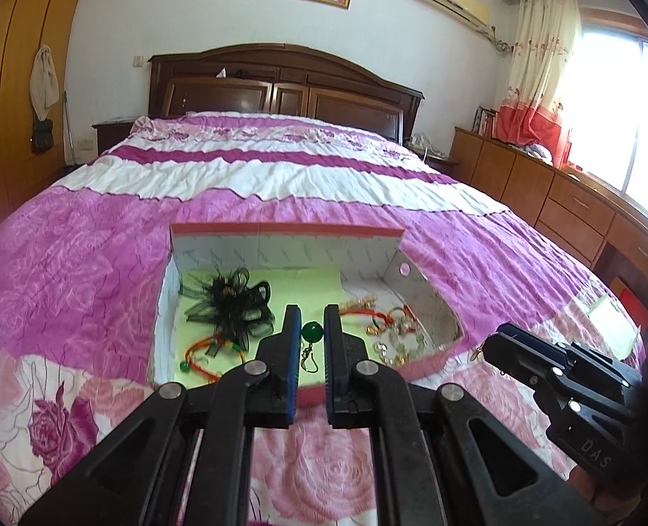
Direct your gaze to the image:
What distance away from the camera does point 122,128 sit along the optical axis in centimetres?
121.4

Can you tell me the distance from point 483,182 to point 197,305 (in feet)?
7.120

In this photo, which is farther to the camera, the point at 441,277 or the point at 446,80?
the point at 446,80

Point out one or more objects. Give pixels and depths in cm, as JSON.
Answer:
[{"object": "dark wooden headboard", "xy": [279, 83], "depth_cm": 155.6}, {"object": "pink box", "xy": [288, 231], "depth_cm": 28.9}, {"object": "pink rose quilt", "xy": [91, 283], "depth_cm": 23.0}, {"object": "green bead earring", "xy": [313, 332], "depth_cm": 12.1}, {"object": "black feather hairpiece", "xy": [230, 303], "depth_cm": 24.0}]

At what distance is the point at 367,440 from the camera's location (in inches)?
7.38

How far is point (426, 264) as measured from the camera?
41.4 centimetres

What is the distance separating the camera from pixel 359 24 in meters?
1.437

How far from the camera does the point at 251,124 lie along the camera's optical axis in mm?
1284

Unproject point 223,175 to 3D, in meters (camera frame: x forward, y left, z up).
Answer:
(0.599, 0.239, 0.208)

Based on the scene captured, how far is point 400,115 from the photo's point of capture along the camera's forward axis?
6.060 feet

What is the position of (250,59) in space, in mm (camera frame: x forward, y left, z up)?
(1435, 485, 1373)

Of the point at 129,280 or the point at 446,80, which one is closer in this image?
the point at 129,280

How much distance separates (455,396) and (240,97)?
1927 mm

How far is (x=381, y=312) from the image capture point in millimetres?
302

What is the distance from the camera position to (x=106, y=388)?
0.155m

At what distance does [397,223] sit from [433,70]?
2052 mm

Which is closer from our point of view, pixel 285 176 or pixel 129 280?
pixel 129 280

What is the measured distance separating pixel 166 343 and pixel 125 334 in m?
0.056
